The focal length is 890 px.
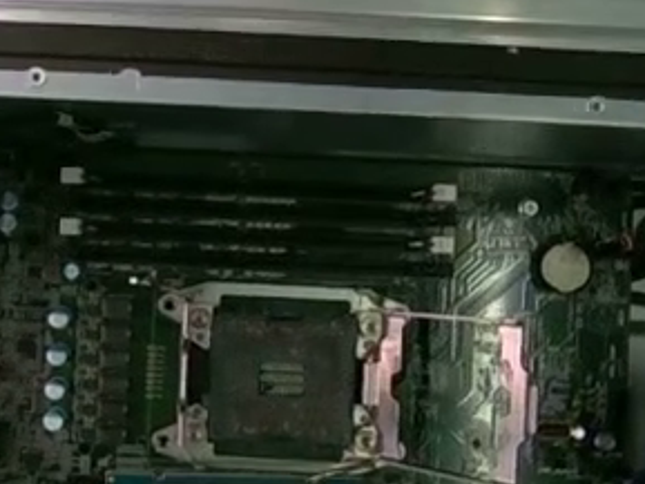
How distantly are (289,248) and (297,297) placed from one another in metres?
0.020

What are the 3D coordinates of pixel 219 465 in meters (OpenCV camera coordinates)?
(-0.042, 0.091, 0.358)

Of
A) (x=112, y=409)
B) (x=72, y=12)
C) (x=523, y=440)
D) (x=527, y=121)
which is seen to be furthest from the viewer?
(x=72, y=12)

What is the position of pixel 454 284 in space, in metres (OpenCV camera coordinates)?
(0.052, 0.017, 0.375)

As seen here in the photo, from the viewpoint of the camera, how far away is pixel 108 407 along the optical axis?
347 mm

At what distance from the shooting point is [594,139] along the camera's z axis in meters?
0.266

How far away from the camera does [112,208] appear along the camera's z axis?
0.350m

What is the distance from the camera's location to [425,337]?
1.227ft

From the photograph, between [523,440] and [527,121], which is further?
[523,440]

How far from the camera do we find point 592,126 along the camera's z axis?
0.233 m

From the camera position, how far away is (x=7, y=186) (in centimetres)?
34.8

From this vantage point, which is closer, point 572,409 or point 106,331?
point 106,331

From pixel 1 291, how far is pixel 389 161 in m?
0.168

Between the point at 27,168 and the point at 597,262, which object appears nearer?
the point at 27,168

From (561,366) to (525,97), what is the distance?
0.184m

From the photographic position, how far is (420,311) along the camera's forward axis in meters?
0.373

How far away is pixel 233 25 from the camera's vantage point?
39.1cm

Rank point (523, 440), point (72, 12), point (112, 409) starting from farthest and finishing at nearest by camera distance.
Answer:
point (72, 12)
point (112, 409)
point (523, 440)

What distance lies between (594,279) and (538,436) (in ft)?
0.228

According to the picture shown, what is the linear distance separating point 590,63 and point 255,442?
0.203 metres

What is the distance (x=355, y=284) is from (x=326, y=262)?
0.59 inches

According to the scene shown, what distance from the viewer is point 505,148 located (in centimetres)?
31.0

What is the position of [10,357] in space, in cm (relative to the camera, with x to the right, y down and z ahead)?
(-12.7, 4.7, 34.7)
